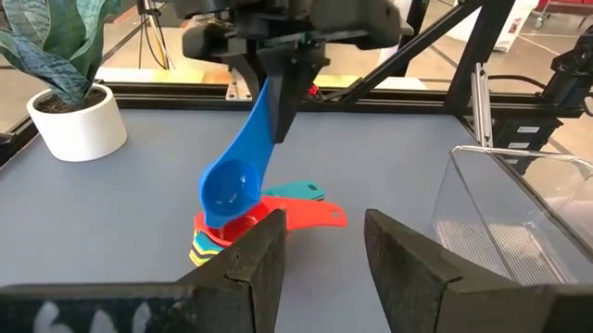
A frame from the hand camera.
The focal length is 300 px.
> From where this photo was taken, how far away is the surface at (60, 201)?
351 millimetres
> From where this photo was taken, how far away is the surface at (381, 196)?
398 millimetres
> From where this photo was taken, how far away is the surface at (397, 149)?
486 millimetres
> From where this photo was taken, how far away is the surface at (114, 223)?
333 millimetres
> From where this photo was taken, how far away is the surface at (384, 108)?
573 millimetres
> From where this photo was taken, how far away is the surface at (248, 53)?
232 millimetres
